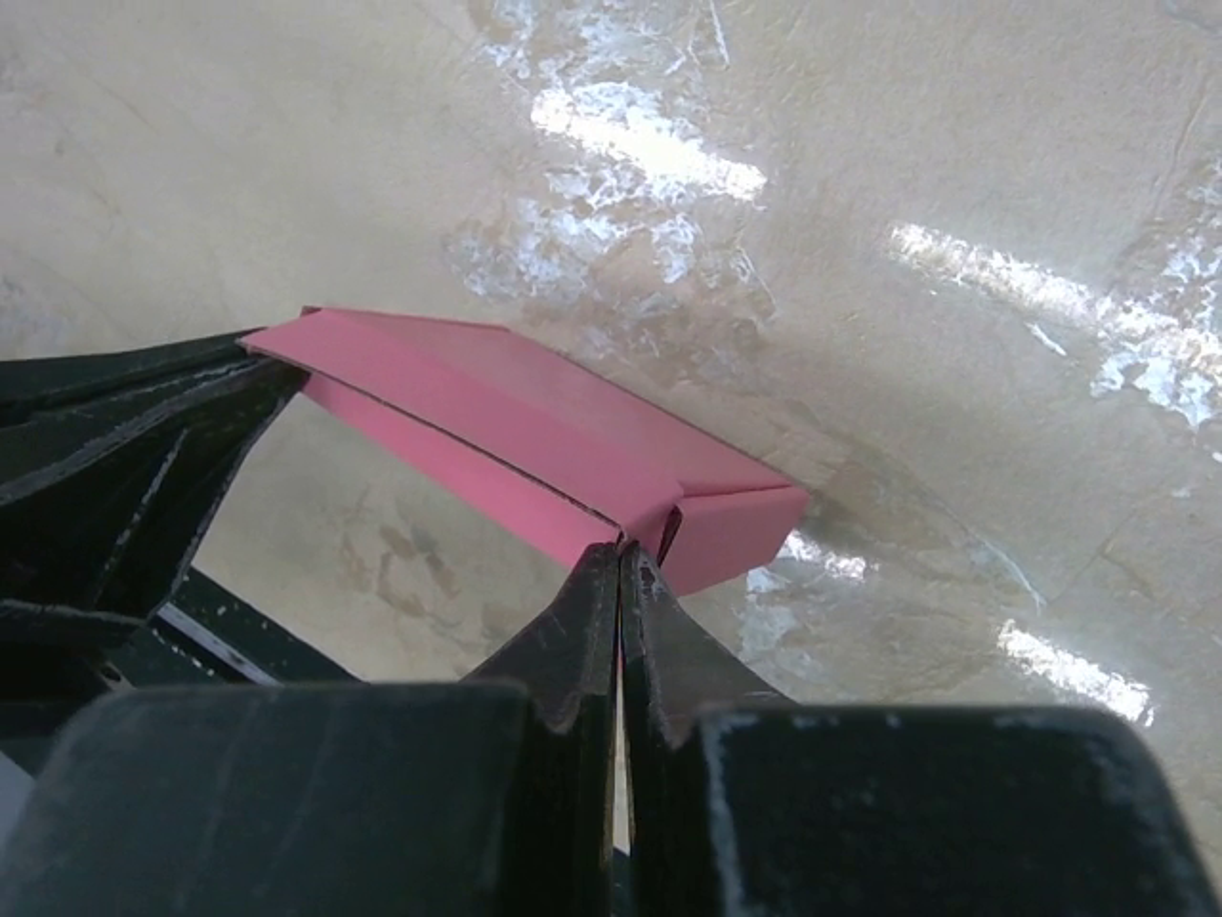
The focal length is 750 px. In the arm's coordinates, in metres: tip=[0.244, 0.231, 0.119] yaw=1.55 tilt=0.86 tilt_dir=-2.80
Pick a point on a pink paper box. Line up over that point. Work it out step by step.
Pink paper box: at (575, 463)
Spot straight below the gripper: (748, 498)
Gap right in the image ≈ -0.011 m
Gap up in the image ≈ 0.019 m
Image right, in the arm's axes = (cos(yaw), sin(yaw)) = (cos(1.55), sin(1.55)) = (0.021, 1.000)
Image up, in the arm's axes = (-sin(yaw), cos(yaw)) = (-1.000, 0.021)
Move = gap right × image right + gap up × image up = -0.011 × (0.021, 1.000) + 0.019 × (-1.000, 0.021) = (-0.019, -0.011) m
New position = tip + move = (0.244, 0.231) + (-0.019, -0.011) = (0.225, 0.220) m
Length of the move = √((-0.019)² + (-0.011)²) = 0.022 m
Lined up before moving (within 0.02 m)? 0.022 ≥ 0.02, so no
